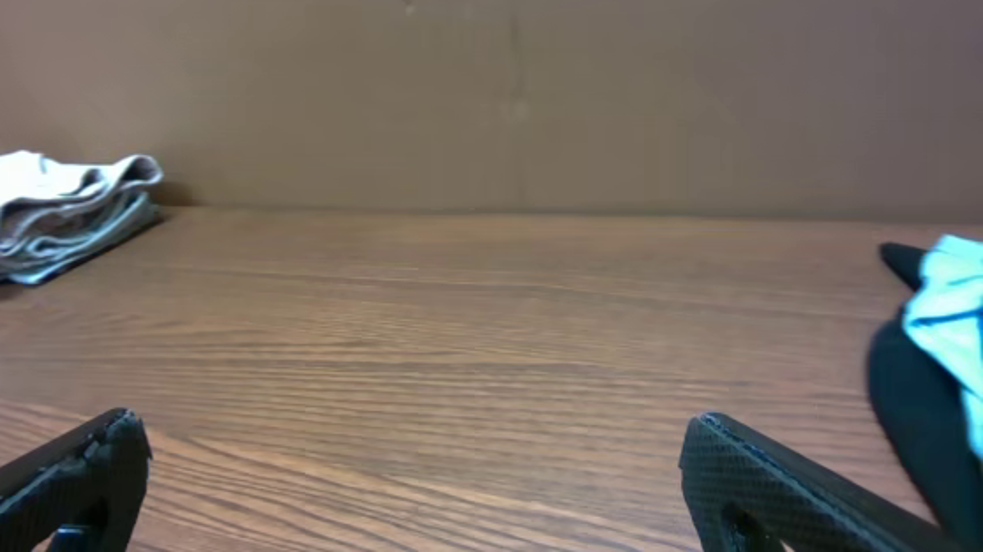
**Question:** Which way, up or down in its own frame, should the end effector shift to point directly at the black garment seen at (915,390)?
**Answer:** Down

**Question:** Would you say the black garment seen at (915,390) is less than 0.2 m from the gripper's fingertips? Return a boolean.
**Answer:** False

